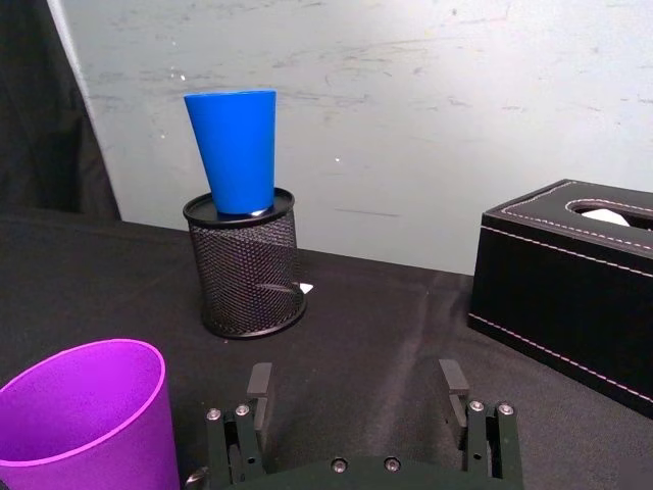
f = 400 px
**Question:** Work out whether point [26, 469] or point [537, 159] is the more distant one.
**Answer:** Point [537, 159].

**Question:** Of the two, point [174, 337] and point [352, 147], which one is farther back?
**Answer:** Point [352, 147].

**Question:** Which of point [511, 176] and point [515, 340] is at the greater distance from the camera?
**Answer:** Point [511, 176].

